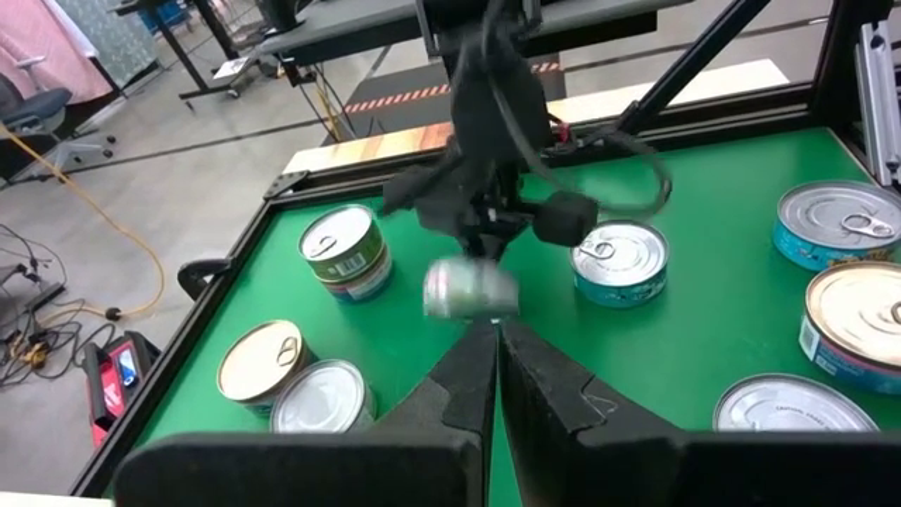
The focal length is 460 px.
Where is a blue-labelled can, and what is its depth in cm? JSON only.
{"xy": [621, 255], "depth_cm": 40.4}
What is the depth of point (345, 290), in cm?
48.5
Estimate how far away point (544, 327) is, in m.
0.410
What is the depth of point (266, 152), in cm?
302.0
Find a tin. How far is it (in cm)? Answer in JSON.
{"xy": [777, 402], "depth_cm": 28.3}
